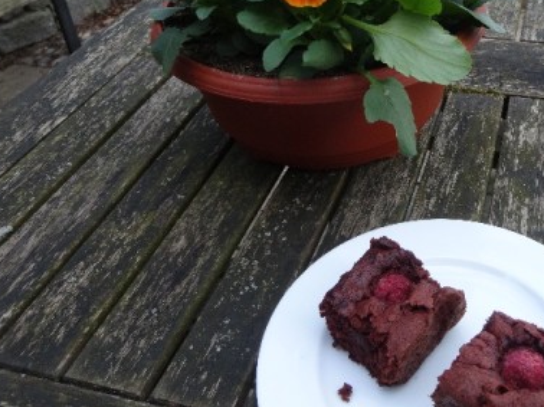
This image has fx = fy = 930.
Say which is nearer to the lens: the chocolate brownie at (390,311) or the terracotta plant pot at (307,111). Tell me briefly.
The chocolate brownie sits closer.
